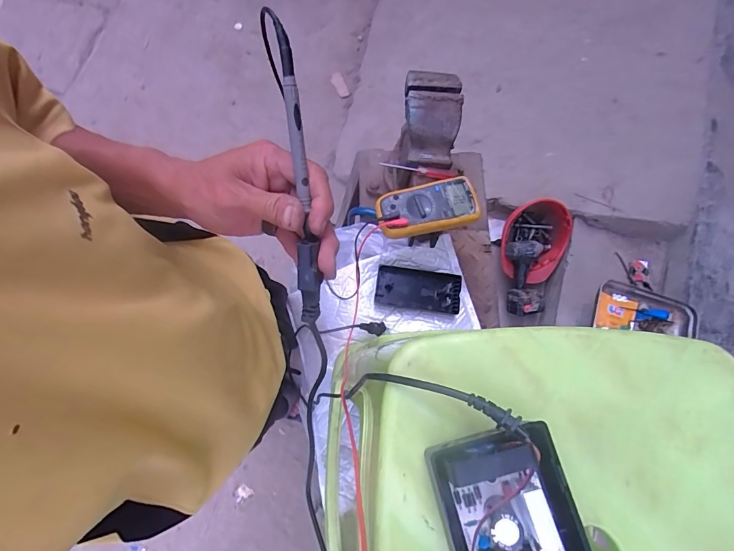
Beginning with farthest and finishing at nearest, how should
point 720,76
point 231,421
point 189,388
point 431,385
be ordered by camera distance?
point 720,76
point 231,421
point 189,388
point 431,385

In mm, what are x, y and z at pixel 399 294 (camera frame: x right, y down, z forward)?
(65, 38, 760)

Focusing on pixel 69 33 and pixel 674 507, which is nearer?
pixel 674 507

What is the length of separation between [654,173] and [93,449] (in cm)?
153.7

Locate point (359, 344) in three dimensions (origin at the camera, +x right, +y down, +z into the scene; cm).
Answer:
(-1.5, 13.3, 73.5)

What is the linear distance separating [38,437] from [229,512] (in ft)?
4.30

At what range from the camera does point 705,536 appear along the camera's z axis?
256 mm

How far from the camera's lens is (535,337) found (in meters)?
0.29

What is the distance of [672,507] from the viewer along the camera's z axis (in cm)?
26.0

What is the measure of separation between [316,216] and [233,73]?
159.6 centimetres

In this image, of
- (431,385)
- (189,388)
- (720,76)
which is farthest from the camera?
(720,76)

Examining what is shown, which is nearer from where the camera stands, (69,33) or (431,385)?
(431,385)

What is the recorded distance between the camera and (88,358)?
8.75 inches

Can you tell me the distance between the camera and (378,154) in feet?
2.81

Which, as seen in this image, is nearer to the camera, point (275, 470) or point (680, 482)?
point (680, 482)

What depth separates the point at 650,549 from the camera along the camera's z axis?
0.25 metres

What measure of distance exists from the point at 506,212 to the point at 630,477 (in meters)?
1.20

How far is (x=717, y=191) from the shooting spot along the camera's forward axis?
3.796 ft

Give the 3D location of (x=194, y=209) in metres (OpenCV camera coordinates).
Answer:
(-0.136, -0.052, 0.302)

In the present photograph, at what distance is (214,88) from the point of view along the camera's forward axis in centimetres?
161.1

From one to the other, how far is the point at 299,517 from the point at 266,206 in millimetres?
1284

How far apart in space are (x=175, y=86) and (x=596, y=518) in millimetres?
1976

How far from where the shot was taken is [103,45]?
5.468 ft
